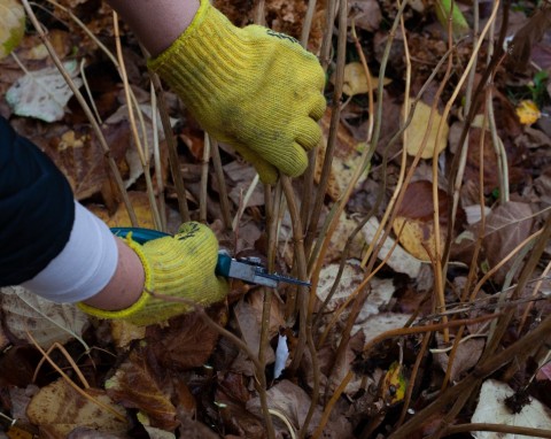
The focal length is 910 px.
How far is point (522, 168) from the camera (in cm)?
127.4
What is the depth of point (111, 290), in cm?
80.9
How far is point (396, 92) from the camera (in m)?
1.355
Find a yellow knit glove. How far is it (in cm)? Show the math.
Position in the image: (173, 276)
Endpoints: (101, 317), (217, 241)
Size in pixels = sqrt((217 - 101)^2 + (317 - 241)^2) = 139 px
Real size ≈ 13.1 cm
Depth = focal length * real size / size in pixels = 910 * 13.1 / 139 = 85.8 cm
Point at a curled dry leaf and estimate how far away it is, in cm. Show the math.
Position in the image: (506, 233)
Endpoints: (493, 278), (517, 201)
Size in pixels = sqrt((517 - 493)^2 + (278 - 201)^2) = 81 px
Real size ≈ 9.6 cm
Depth = focal length * real size / size in pixels = 910 * 9.6 / 81 = 107.9 cm
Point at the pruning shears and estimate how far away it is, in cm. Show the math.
Position in the image: (224, 262)
Endpoints: (111, 228), (309, 285)
Size in pixels = sqrt((309 - 111)^2 + (285 - 228)^2) = 206 px
Real size ≈ 20.0 cm
Depth = focal length * real size / size in pixels = 910 * 20.0 / 206 = 88.3 cm
